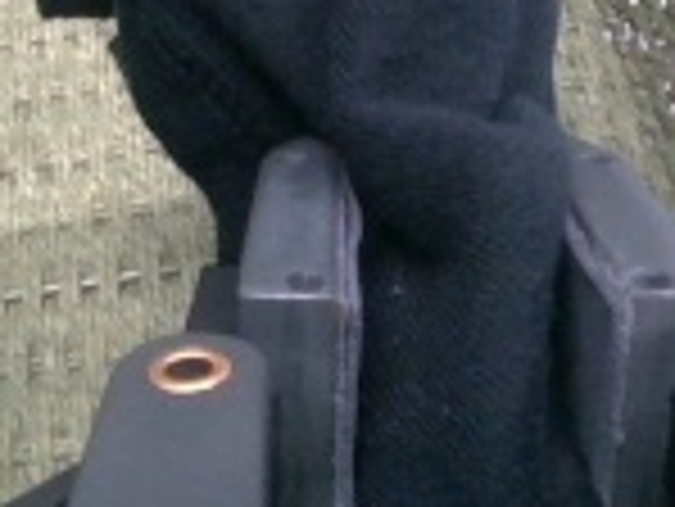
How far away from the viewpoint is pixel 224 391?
70 mm

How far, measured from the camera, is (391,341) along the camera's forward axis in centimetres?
9.5

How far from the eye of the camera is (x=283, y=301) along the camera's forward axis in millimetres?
79

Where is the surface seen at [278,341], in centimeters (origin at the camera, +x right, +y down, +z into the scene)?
(-0.5, 0.7, 8.0)

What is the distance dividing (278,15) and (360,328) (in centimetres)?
3.8

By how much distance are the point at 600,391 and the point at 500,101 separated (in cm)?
3.3

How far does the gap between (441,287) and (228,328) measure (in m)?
0.02

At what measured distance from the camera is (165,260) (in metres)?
0.31

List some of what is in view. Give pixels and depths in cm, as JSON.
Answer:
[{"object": "black cloth", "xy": [373, 24], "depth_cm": 10.0}]

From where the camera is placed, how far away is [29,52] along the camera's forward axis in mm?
335

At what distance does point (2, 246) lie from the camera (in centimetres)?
30.6

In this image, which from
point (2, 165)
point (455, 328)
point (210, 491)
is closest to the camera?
point (210, 491)

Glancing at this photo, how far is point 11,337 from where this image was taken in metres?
0.29

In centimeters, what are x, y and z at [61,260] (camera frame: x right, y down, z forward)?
(-8.5, 0.2, 30.5)

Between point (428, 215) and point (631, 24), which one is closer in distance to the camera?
point (428, 215)

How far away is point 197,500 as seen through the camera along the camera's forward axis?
59 mm
